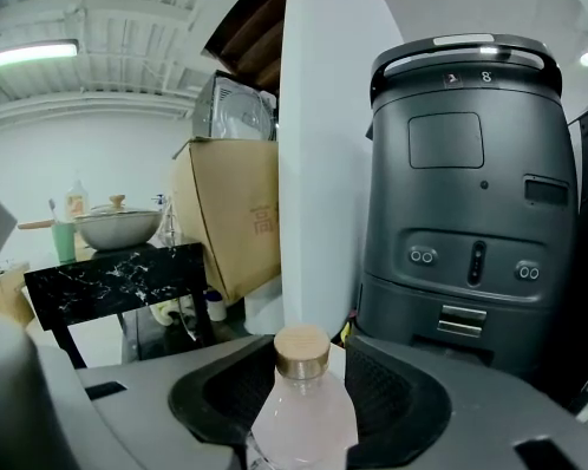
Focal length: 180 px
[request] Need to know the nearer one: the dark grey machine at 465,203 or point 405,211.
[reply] The dark grey machine at 465,203, by the look of it.
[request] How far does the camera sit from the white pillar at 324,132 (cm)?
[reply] Roughly 52.8 centimetres.
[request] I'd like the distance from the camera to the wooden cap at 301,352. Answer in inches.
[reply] Roughly 3.1 inches.
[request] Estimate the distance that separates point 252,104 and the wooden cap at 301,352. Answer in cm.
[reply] 161.5 centimetres or so.
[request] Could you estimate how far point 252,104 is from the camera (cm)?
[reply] That's 123.6 centimetres.
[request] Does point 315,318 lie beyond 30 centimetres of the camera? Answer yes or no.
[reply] Yes
